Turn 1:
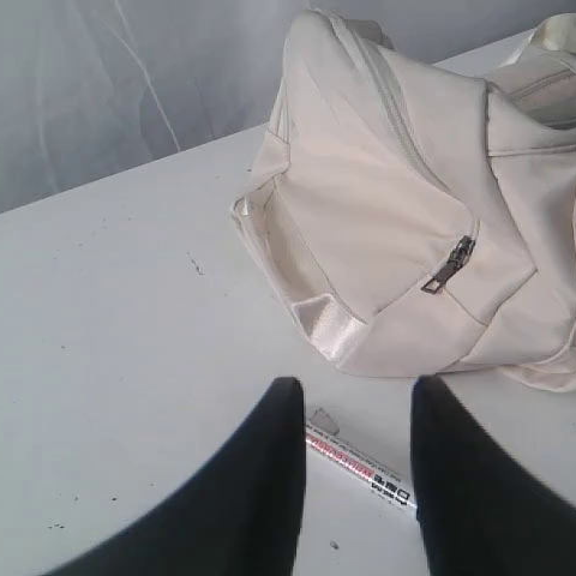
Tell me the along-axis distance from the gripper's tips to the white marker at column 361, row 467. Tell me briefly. About 13.5 cm along the axis.
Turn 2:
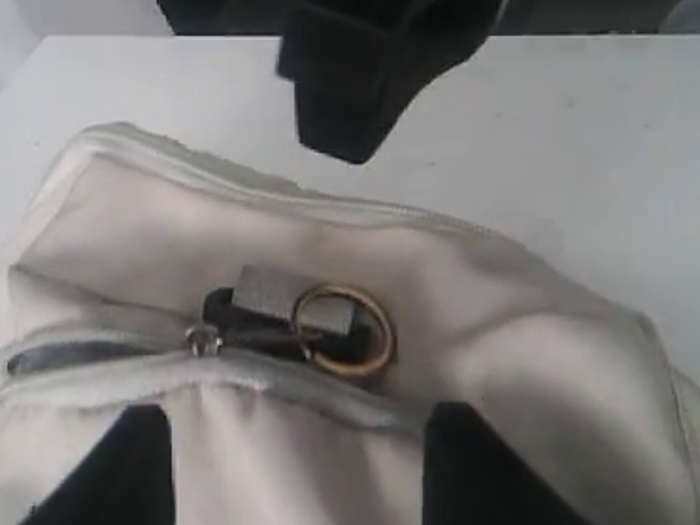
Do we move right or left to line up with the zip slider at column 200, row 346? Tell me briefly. From what I can see, left.
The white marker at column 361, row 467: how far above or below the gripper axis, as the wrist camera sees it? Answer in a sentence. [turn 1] Jog 12.4 cm down.
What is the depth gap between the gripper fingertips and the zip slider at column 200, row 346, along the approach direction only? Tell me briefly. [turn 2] 9.8 cm or so.
